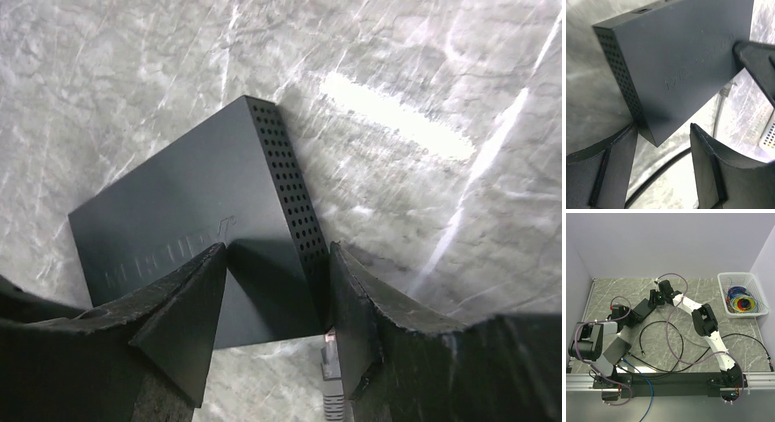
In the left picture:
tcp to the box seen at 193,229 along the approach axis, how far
1.4 cm.
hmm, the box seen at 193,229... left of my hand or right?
Left.
